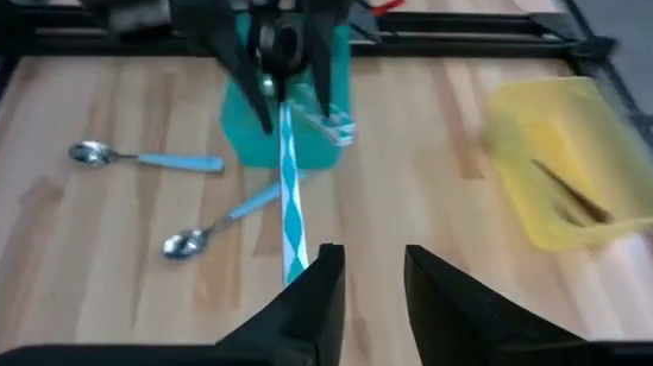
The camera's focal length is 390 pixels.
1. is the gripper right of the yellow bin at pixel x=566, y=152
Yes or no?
No
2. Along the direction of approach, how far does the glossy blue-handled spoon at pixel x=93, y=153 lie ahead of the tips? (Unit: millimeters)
The remaining forward travel before the fingers are even with the glossy blue-handled spoon at pixel x=93, y=153 is 291 millimeters.
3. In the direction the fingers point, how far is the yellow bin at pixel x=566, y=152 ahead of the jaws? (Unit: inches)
In the pointing direction, the distance still to close between the jaws and the yellow bin at pixel x=566, y=152 is 14.3 inches.
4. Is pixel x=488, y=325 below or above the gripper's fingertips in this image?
In the image, pixel x=488, y=325 is below the gripper's fingertips.
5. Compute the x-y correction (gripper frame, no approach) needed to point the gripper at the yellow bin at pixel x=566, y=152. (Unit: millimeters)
Aligning the claw with the yellow bin at pixel x=566, y=152 in the gripper frame takes 257 millimeters to the right and 56 millimeters down.
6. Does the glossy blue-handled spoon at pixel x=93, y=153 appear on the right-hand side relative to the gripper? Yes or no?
No
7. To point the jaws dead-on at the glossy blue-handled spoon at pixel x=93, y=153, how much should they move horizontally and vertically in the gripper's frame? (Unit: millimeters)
The sideways and vertical offset from the gripper's axis to the glossy blue-handled spoon at pixel x=93, y=153 is 272 millimeters to the left and 40 millimeters down.
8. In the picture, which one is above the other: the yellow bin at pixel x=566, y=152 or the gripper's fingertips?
In the picture, the yellow bin at pixel x=566, y=152 is above the gripper's fingertips.
